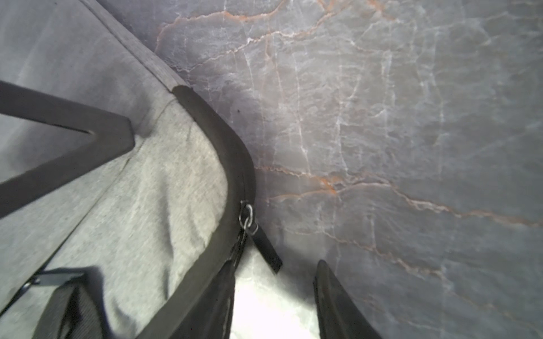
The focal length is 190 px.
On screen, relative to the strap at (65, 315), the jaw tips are higher.
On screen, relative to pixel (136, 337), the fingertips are higher.
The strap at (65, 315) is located 12 centimetres from the end effector's fingertips.
